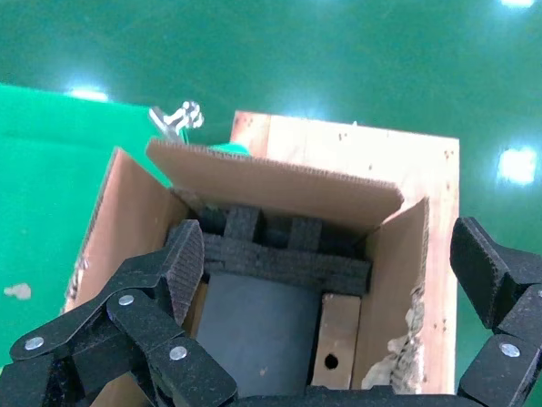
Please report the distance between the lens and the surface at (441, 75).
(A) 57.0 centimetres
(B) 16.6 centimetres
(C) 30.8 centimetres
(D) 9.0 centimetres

A

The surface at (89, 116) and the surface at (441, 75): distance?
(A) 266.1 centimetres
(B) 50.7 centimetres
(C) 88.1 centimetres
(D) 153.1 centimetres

B

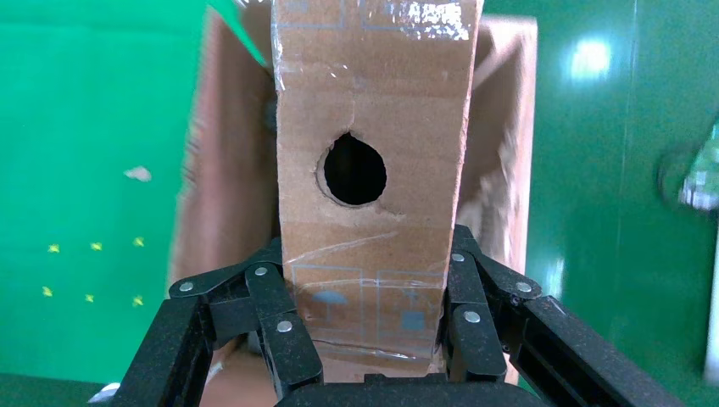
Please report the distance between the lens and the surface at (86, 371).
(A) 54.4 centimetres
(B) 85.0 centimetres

A

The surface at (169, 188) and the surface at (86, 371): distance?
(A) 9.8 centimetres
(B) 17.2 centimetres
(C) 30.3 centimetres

C

